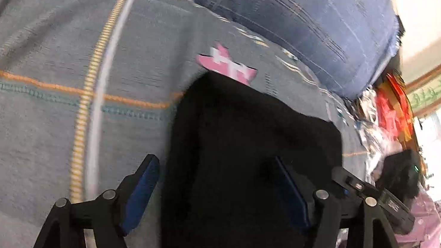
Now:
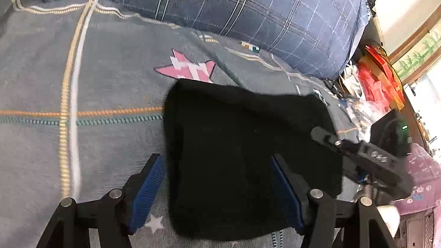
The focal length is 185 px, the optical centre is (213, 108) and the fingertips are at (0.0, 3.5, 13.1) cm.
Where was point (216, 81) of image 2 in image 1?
[254, 87]
